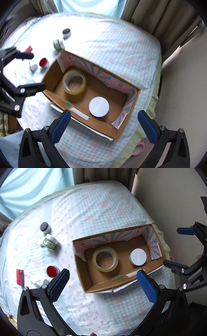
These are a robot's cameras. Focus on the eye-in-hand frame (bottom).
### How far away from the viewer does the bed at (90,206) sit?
436 mm

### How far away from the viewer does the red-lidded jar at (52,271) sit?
292 mm

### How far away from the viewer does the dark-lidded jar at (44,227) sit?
340 mm

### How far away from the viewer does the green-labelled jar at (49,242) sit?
304 mm

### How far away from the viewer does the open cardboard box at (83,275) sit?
261 mm

